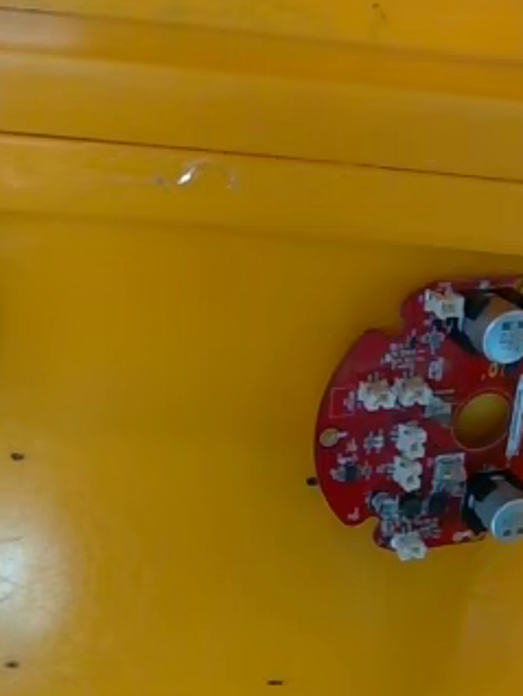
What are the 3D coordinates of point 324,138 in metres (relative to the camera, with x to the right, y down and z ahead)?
(0.012, -0.041, 0.173)

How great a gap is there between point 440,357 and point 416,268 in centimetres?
2.7

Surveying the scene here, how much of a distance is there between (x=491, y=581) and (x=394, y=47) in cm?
18.2

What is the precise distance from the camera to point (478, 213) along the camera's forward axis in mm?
183

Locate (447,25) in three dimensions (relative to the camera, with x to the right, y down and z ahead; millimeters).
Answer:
(47, -83, 231)

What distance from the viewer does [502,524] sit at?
0.268 m

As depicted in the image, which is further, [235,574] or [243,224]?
[235,574]

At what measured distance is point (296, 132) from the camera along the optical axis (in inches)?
6.75

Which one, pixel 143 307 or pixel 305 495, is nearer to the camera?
pixel 143 307

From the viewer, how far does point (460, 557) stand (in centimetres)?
30.0

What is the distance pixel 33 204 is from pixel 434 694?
248mm

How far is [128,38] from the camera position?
8.10 inches

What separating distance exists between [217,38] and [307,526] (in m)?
0.155

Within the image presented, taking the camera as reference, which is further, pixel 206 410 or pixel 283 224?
pixel 206 410

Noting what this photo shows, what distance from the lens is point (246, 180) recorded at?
17.3 centimetres

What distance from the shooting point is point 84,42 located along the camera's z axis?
0.644 feet

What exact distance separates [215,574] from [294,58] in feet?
0.546

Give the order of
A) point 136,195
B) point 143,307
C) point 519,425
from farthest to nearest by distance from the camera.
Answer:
point 519,425
point 143,307
point 136,195

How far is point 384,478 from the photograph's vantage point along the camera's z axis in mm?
267

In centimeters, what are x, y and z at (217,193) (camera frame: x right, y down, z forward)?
(-0.9, -3.1, 17.4)

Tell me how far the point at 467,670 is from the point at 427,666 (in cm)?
1.5

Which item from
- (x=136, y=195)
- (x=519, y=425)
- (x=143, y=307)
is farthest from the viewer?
(x=519, y=425)

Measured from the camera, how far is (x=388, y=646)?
312mm
